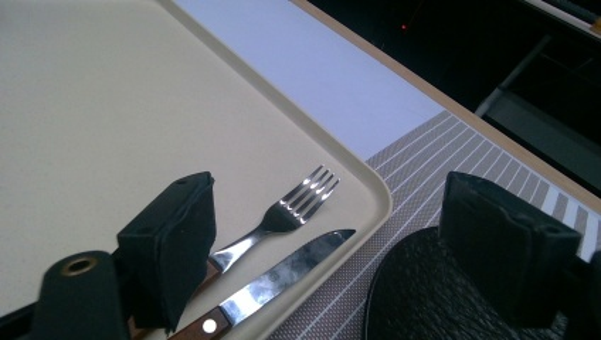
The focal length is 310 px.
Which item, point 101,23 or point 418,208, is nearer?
point 418,208

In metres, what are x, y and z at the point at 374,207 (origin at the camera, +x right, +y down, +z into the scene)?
(0.059, 0.030, 0.242)

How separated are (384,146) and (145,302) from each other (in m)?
0.278

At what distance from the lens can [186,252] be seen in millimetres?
73

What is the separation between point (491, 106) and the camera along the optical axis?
1.495m

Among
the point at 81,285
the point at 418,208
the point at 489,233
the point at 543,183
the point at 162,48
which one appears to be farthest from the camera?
the point at 543,183

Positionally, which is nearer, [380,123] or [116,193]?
[116,193]

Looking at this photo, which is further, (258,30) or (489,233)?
(258,30)

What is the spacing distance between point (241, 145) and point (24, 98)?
152 mm

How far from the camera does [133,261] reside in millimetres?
62

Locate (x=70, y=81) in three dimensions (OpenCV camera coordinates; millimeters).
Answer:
(-178, -69, 237)

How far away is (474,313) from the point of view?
19.4 centimetres

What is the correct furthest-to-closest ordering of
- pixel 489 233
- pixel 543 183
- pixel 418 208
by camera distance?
pixel 543 183 → pixel 418 208 → pixel 489 233

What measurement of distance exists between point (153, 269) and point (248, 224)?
138 mm

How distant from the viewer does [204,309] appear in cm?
15.6

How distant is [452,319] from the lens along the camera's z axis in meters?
0.186

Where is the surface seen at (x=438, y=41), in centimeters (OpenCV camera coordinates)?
(71.8, -66.3, 158.5)

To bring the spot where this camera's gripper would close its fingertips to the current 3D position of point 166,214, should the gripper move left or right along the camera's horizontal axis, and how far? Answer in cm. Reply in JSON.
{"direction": "left", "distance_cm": 3.9}

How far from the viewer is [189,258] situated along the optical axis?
7.4cm

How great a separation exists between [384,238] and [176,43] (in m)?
0.279

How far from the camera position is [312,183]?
0.228 metres

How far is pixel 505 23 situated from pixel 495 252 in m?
1.705

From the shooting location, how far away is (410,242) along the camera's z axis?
0.203m

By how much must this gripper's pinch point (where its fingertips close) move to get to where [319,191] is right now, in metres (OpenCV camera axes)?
(0.006, 0.010, 0.113)

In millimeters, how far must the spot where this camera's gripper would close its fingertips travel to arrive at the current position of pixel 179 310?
62

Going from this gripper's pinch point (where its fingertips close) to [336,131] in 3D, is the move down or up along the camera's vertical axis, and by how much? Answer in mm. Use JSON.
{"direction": "up", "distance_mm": 45}

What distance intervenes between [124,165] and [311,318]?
152 mm
